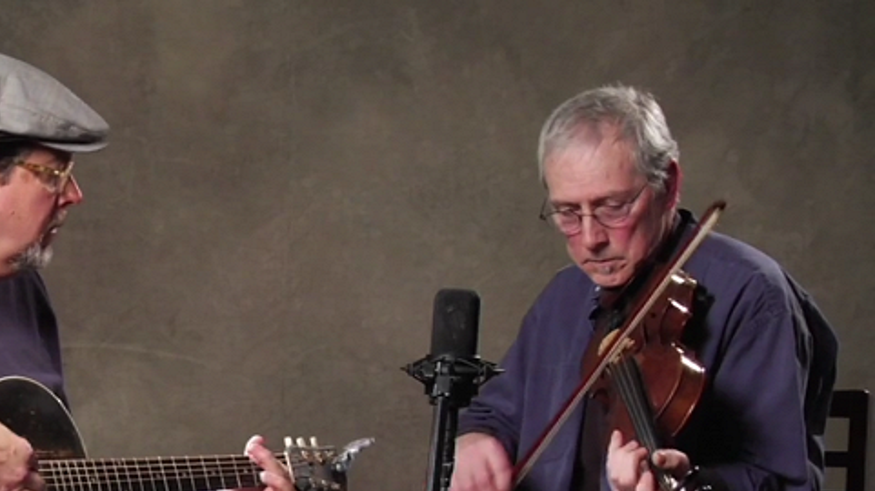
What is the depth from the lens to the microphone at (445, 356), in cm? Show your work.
Opposite edges: (454, 288), (455, 408)
Real span across the view ≈ 17.3 cm
Span in the image = sqrt((455 - 454)^2 + (408 - 288)^2) = 120 px
Focal length ≈ 3380 px
Depth = focal length * real span / span in the image = 3380 * 17.3 / 120 = 487.3 cm
